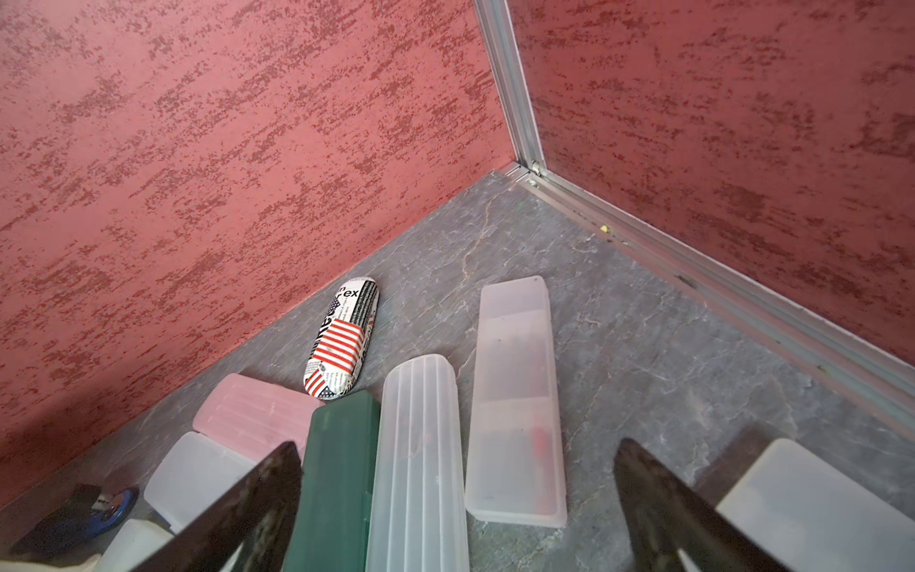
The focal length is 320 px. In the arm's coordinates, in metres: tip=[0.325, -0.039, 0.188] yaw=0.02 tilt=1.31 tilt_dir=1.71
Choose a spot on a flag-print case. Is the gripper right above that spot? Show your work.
Flag-print case: at (341, 341)
Going straight down, the gripper lands at: (570, 562)
Error right in the image: about -0.208 m
Error up in the image: about 0.195 m
Image right, in the arm's axes = (cos(yaw), sin(yaw)) = (cos(0.02), sin(0.02)) = (1.000, 0.020)
Image up, in the arm's axes = (-sin(yaw), cos(yaw)) = (-0.020, 1.000)
Move = error right * image right + error up * image up = -0.208 * (1.000, 0.020) + 0.195 * (-0.020, 1.000) = (-0.212, 0.191) m
New position = tip + move = (0.325, -0.039) + (-0.212, 0.191) = (0.113, 0.152) m
Distance to move = sqrt((-0.212)^2 + 0.191^2) = 0.285 m
Lined up (within 0.02 m)? 0.285 >= 0.02, so no
